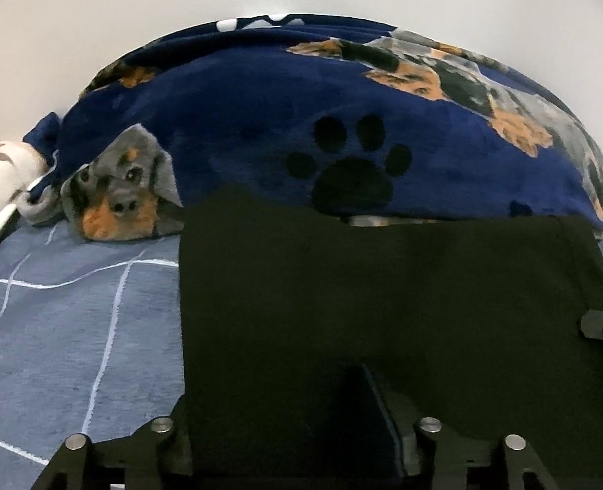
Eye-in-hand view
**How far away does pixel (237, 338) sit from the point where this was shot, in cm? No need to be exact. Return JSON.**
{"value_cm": 12}

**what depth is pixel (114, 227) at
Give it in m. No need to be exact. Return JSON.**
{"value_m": 0.19}

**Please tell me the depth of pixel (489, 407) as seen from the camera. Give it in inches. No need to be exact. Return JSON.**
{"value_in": 4}

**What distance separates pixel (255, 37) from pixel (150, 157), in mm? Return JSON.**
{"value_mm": 144}

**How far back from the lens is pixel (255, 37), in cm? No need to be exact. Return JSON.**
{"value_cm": 22}

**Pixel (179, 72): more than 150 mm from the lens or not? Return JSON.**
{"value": true}

